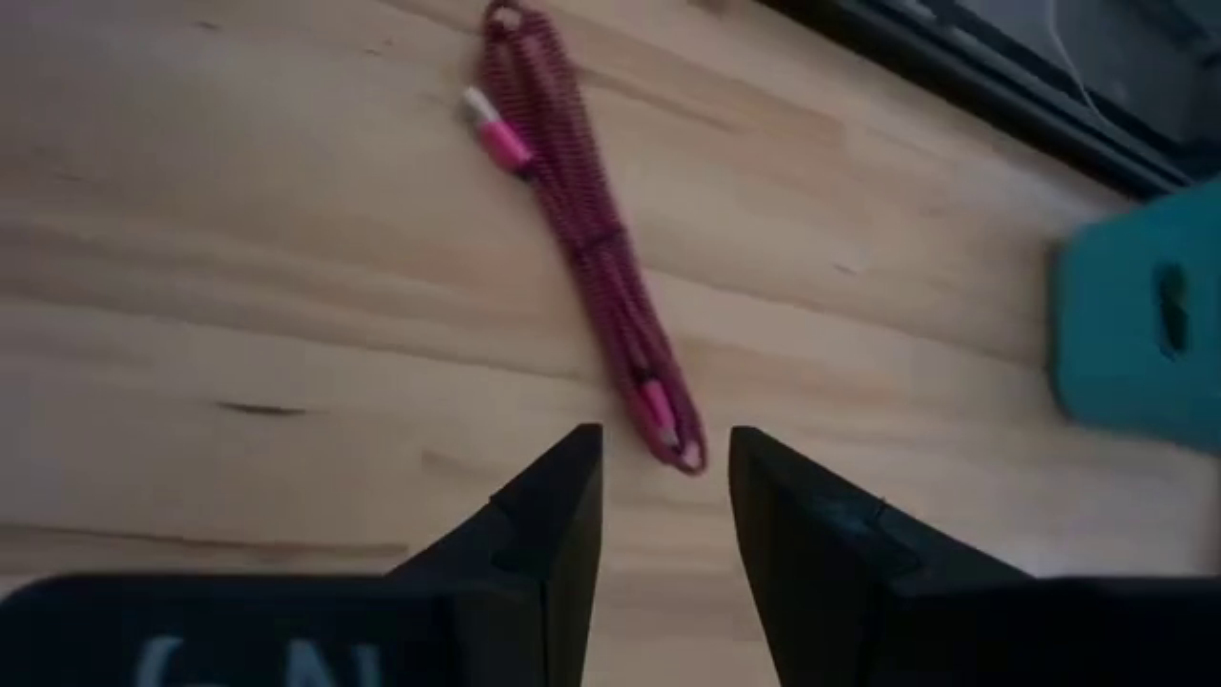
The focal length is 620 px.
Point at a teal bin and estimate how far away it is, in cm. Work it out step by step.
Location: (1138, 266)
Opposite edges: (1136, 210), (1136, 432)
Apparent size = 432 - 210 = 222 px
Physical size ≈ 11.9 cm
Depth = focal length × physical size / apparent size = 620 × 11.9 / 222 = 33.2 cm
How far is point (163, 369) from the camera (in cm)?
16.9
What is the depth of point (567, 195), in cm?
21.8
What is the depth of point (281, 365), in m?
0.182
